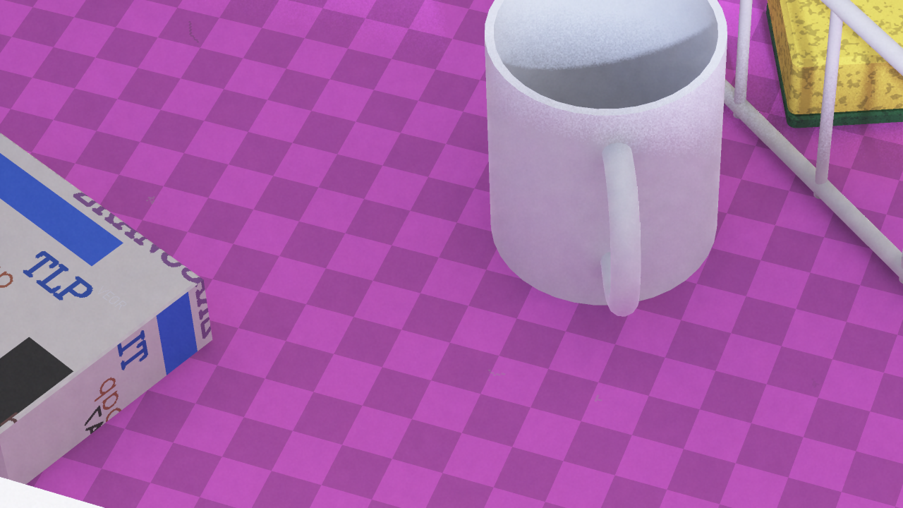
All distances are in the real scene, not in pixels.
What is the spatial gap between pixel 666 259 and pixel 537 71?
0.270ft

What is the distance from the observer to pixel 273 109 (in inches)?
39.78

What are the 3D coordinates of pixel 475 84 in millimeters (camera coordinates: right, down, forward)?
(9, -63, 1016)

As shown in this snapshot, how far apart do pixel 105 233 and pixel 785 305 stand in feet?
0.770

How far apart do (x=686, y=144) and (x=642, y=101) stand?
78mm

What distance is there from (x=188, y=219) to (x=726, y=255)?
0.193 metres

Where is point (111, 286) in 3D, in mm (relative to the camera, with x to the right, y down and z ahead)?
(-114, 11, 909)

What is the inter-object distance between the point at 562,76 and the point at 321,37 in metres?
0.118

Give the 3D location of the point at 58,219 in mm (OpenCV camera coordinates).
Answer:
(-135, -12, 930)

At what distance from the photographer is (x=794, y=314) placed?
3.061 ft

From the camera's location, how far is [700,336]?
0.928 m

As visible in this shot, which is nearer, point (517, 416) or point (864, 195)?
point (517, 416)

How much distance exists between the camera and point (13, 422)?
2.857ft

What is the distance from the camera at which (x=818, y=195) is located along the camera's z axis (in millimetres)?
965

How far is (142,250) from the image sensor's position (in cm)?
91.9

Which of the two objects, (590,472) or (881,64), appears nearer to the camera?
(590,472)

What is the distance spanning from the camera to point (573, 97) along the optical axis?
3.185 feet

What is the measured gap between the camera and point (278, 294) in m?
0.947

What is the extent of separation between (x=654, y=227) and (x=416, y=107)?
132 millimetres

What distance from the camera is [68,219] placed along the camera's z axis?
3.052 feet
